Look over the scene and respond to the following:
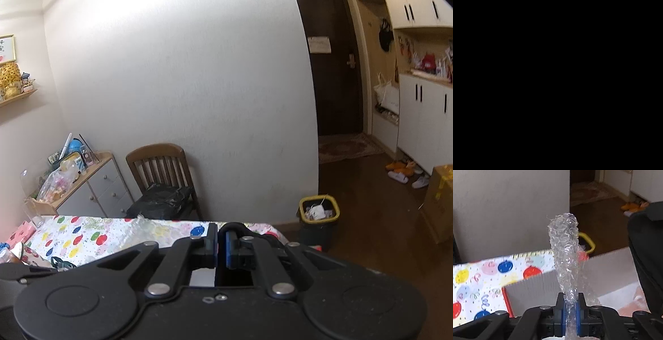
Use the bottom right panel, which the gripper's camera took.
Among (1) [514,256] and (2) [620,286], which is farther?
(1) [514,256]

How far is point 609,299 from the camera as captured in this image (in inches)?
14.72

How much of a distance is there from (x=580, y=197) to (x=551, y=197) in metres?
1.40

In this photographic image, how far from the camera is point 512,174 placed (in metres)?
0.99

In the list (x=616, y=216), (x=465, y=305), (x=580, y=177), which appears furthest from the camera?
(x=580, y=177)

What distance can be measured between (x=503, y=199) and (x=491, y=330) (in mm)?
1069

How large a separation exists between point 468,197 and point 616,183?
205.9 centimetres

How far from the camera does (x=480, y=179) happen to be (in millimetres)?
936

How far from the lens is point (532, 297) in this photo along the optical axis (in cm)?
31.0

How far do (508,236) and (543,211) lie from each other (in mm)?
263

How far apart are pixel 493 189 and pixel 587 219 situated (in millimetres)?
1235

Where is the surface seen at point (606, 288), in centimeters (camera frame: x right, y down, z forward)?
(9.2, 6.3, 37.2)

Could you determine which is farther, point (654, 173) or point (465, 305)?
point (654, 173)

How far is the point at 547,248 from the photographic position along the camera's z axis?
136.1 cm

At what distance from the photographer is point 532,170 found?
101.4 cm

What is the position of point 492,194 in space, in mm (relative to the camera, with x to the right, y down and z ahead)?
(-353, -321, 1013)

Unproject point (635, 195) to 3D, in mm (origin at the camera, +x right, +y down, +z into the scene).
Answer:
(937, -728, 2263)

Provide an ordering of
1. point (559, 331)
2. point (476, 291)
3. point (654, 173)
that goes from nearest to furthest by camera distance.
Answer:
point (559, 331), point (476, 291), point (654, 173)

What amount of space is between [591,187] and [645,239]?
105.95 inches

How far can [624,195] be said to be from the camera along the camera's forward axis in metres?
2.40

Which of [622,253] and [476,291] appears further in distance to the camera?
[476,291]

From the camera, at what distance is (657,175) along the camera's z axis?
1760 millimetres

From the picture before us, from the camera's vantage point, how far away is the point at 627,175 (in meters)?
2.22
